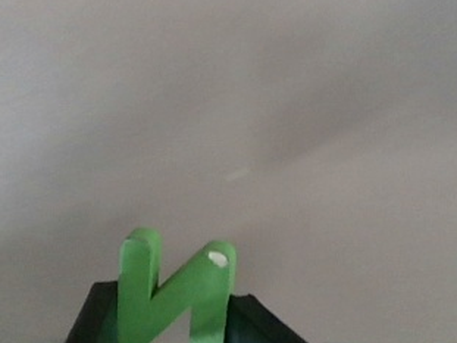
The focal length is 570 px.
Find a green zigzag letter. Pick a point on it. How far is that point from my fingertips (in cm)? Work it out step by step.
Where the fingertips would meet: pixel (177, 309), depth ≈ 16.4 cm
Green zigzag letter: pixel (200, 287), depth ≈ 13.9 cm
Ahead = object depth - fingertip depth = 13.9 - 16.4 = -2.5 cm
Right of the fingertips ≈ 0.7 cm
Down from the fingertips ≈ -1.4 cm
Total distance = √(ahead² + right² + down²) = √((-2.5)² + 0.7² + (-1.4)²) = 2.9 cm
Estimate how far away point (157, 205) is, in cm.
24.2
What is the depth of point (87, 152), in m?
0.238
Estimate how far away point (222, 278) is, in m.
0.138
